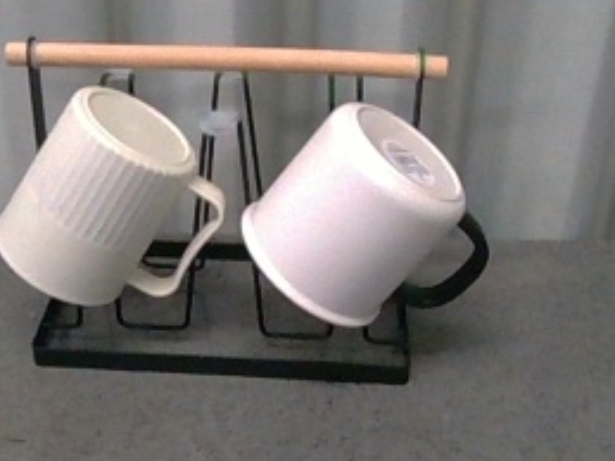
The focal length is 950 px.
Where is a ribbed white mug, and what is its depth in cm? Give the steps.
Location: (112, 167)
Edge pixels: (62, 298), (169, 121)
Size in the image = sqrt((169 - 62)**2 + (298 - 121)**2) = 207 px
Actual size ~ 11.5 cm
Distance from the camera = focal length * actual size / size in the image = 950 * 11.5 / 207 = 52.8 cm
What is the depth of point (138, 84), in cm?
58.5
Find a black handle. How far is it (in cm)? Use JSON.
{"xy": [435, 293], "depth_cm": 54.0}
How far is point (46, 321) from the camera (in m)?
0.588
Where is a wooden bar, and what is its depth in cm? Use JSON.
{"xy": [103, 55], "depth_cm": 54.6}
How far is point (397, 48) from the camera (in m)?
0.638
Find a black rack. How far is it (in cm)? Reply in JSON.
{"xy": [224, 324], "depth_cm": 60.1}
